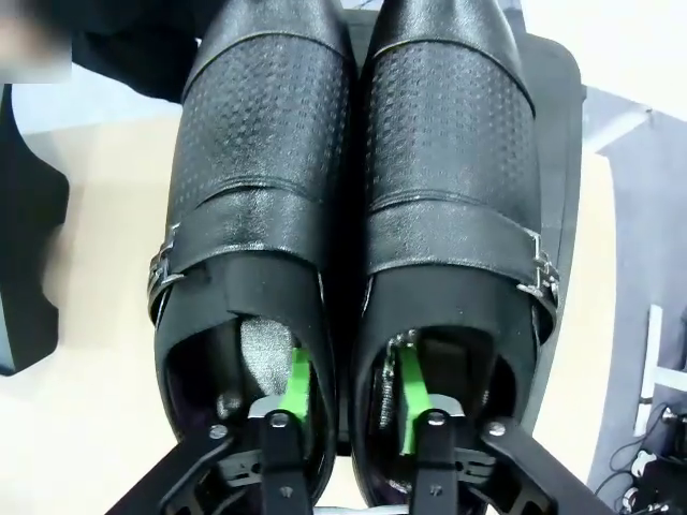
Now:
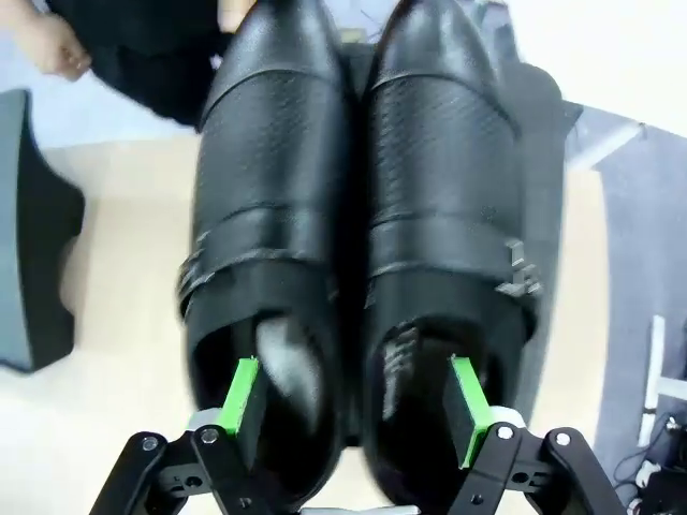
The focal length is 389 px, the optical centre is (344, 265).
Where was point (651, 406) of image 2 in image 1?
[647, 395]
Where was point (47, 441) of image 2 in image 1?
[35, 441]
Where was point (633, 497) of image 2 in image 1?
[629, 486]
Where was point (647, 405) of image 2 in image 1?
[643, 394]
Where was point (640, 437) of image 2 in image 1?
[636, 427]
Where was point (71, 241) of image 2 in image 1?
[54, 231]
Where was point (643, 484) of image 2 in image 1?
[639, 473]
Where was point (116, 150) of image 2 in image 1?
[101, 134]
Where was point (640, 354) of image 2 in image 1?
[637, 344]
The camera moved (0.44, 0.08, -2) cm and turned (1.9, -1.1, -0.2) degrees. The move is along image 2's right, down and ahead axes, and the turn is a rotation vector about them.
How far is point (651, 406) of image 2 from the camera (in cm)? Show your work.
Same point in image 1: (647, 395)
Lens distortion: too large to triangulate
Estimated depth ≈ 101.3 cm
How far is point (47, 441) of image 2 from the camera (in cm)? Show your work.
Same point in image 1: (35, 441)
Lens distortion: too large to triangulate
Estimated depth ≈ 29.8 cm
